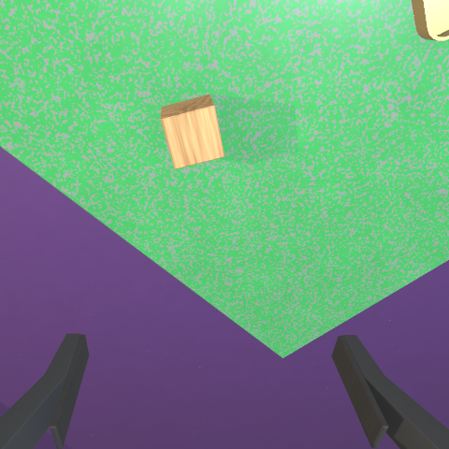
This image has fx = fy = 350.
lateral offset of the cube from the gripper fingers (centimetres)?
=> 0.2 cm left
Estimate the distance from the fingertips to pixel (x=435, y=170). Use centimetres.
=> about 41.7 cm
How far forward, along the gripper's axis, is the cube from the tips of the jaws (centimetres)?
=> about 23.8 cm
Looking at the image, how far left or right of the fingertips is pixel (x=280, y=307) (centimetres)?
=> 13.0 cm right
